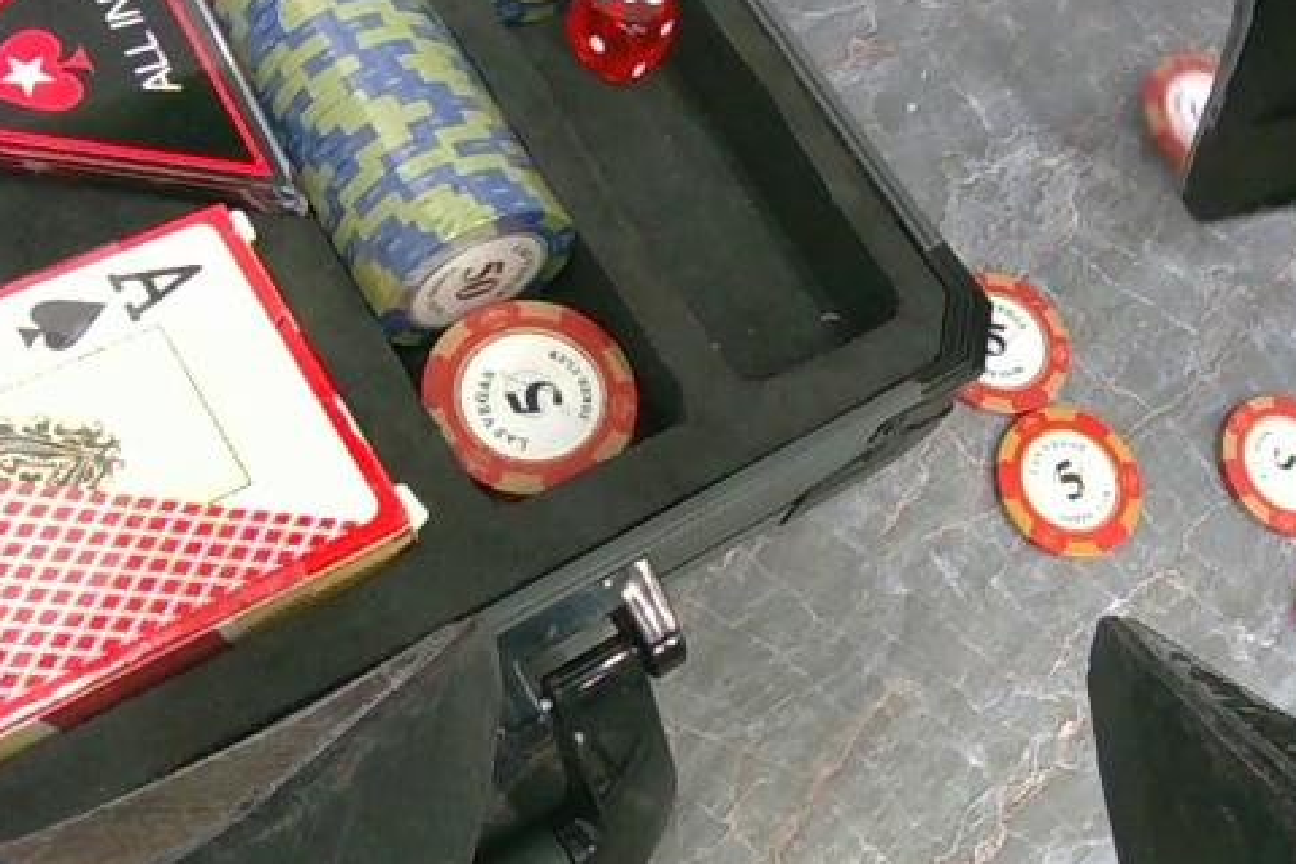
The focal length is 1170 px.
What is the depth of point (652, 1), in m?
0.250
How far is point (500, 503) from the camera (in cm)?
21.4
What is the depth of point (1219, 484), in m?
0.309
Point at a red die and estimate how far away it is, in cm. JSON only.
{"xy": [627, 9], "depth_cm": 24.7}
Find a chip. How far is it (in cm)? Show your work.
Position in the image: (1065, 460)
Edges: (1069, 409), (1069, 557)
Size in the image = 557 - 409 = 148 px
Actual size ~ 3.9 cm
Distance = focal length * actual size / size in the image = 1170 * 3.9 / 148 = 30.8 cm
